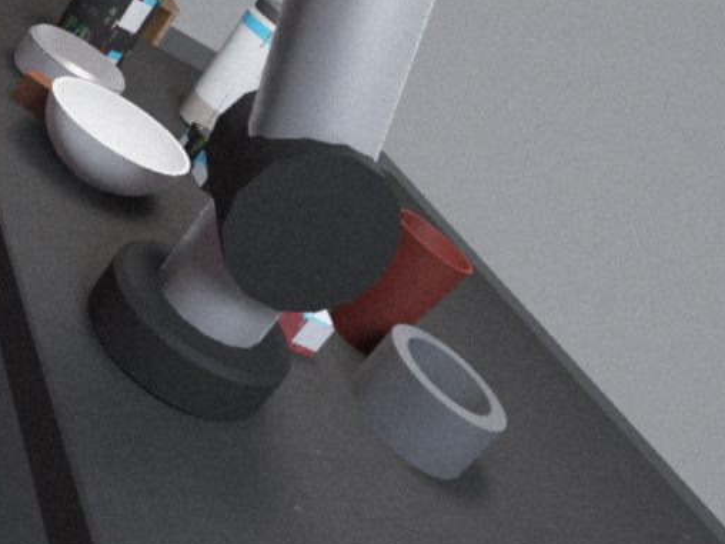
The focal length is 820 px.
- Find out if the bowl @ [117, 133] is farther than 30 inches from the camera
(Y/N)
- N.
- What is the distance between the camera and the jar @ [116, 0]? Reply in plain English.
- The jar @ [116, 0] sits about 27.4 inches away.
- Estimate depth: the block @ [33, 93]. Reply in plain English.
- Approximately 22.9 inches.
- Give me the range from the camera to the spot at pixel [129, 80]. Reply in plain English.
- The spot at pixel [129, 80] sits about 31.5 inches away.
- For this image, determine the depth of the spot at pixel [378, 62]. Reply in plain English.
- Around 14.6 inches.
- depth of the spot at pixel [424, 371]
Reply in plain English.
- It's about 24.5 inches away.
